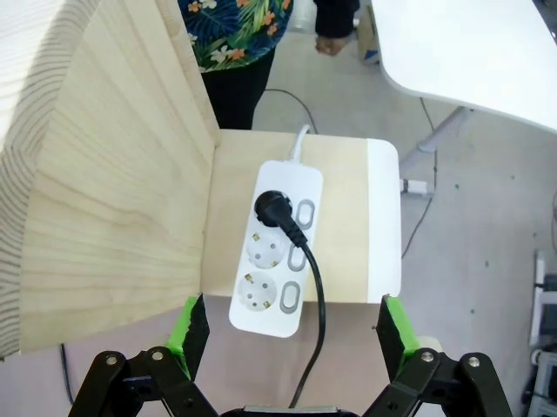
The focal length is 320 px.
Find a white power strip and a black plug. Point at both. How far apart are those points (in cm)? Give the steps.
White power strip: at (273, 268), depth ≈ 30.4 cm
Black plug: at (273, 206), depth ≈ 29.3 cm
Offset in the image plane ≈ 6.0 cm
Depth offset = 30.4 − 29.3 = 1.1 cm
Straight-line distance = √(offset in the image plane² + depth offset²) = √(6.0² + 1.1²) = 6.1 cm
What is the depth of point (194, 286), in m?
0.312
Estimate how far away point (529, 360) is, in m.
1.198
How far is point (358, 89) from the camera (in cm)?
145.5
